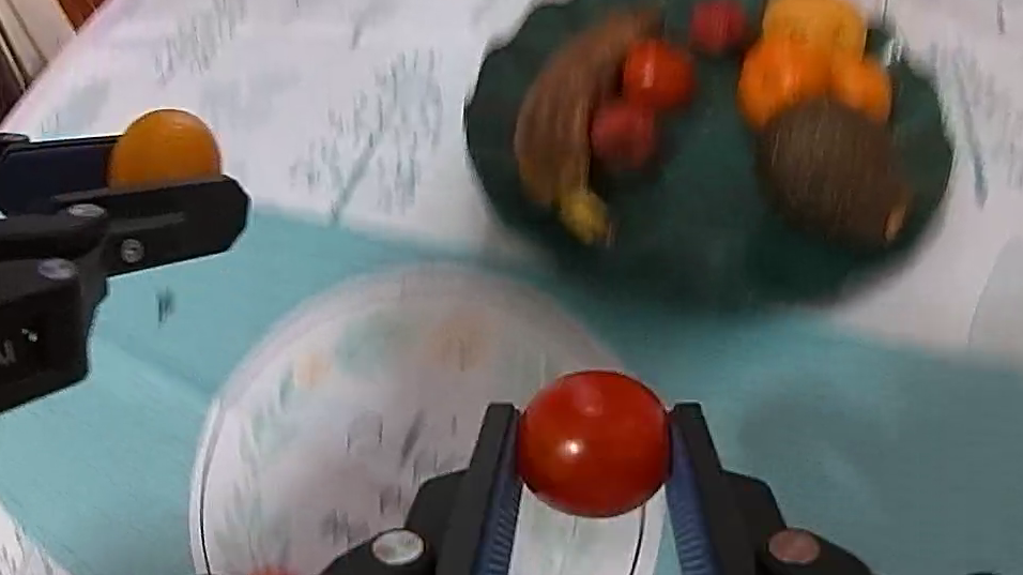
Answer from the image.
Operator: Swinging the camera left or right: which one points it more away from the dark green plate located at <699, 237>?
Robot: Left.
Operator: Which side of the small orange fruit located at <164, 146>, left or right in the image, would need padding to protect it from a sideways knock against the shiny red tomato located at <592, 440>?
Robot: Right.
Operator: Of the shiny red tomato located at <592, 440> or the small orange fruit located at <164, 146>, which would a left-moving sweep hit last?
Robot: The small orange fruit.
